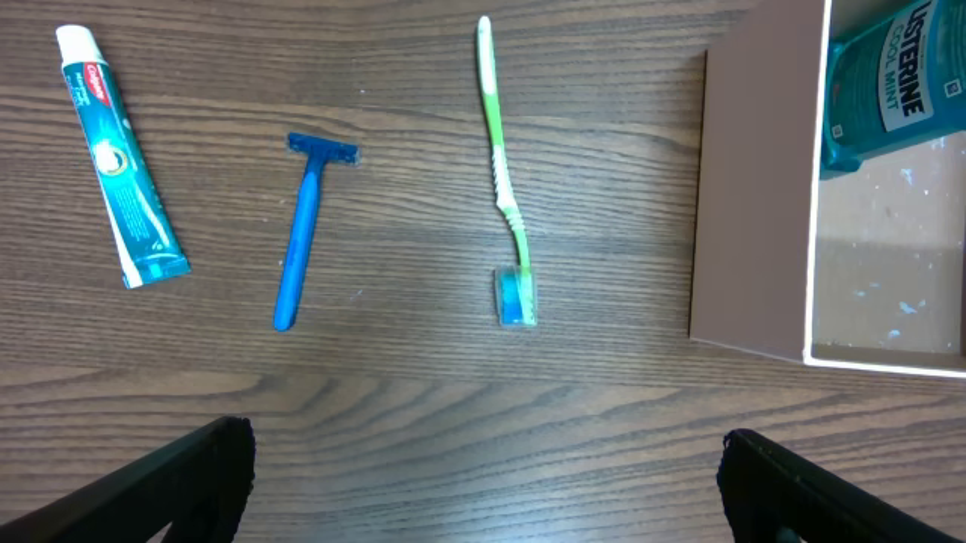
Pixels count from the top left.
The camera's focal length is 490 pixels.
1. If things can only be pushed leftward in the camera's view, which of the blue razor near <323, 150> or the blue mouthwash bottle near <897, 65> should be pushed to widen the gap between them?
the blue razor
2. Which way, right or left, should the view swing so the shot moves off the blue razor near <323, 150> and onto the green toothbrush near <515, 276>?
right
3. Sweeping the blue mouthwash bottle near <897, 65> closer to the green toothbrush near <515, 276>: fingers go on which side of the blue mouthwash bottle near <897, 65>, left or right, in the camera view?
right
